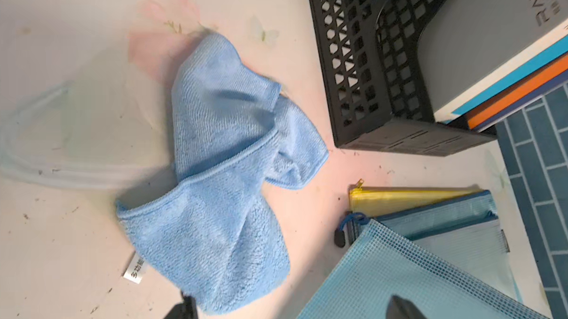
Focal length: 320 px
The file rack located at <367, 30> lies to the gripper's right.
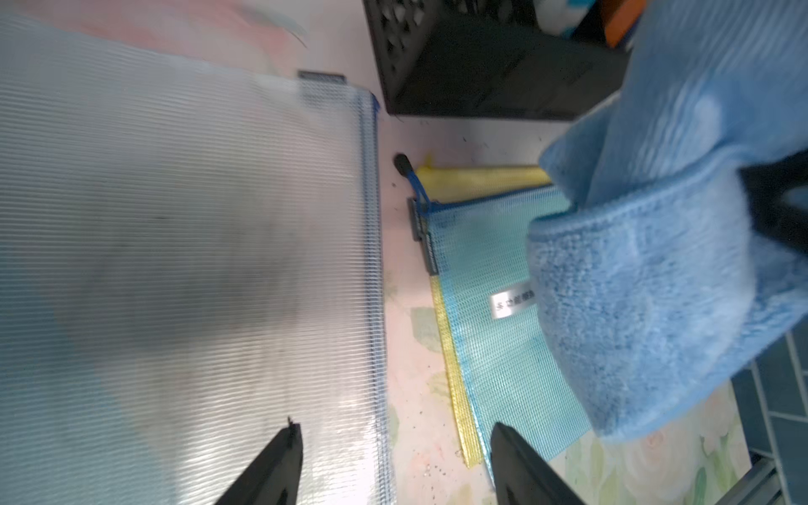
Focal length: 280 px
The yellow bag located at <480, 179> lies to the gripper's right.
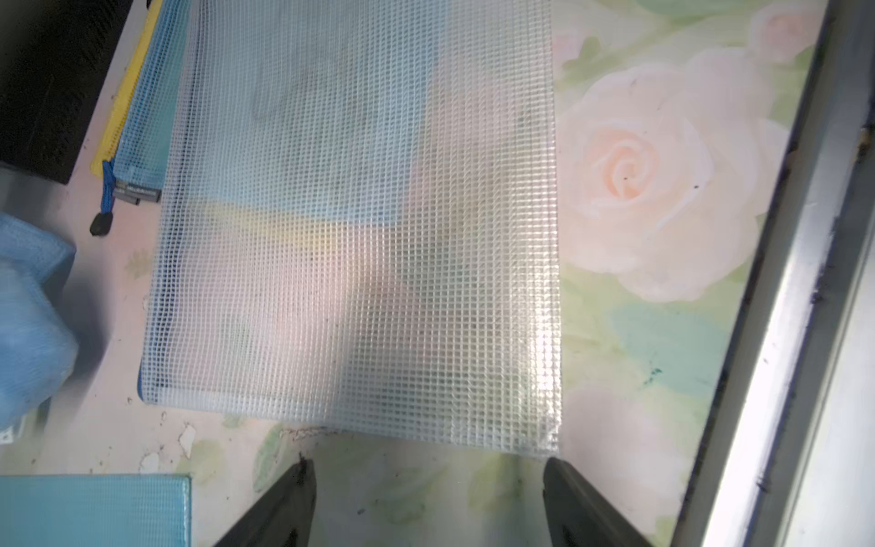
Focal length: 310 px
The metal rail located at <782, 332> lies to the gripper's right.
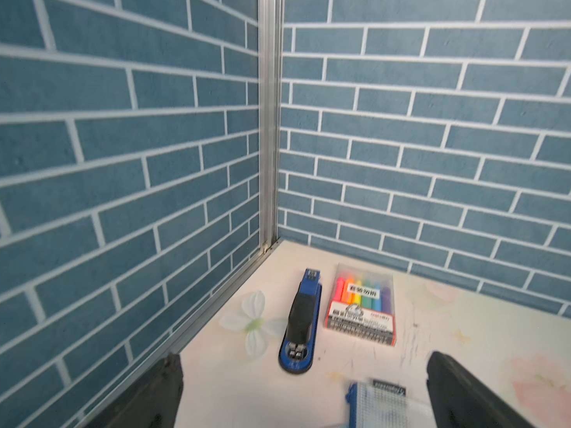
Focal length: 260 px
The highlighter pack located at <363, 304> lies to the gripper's right.
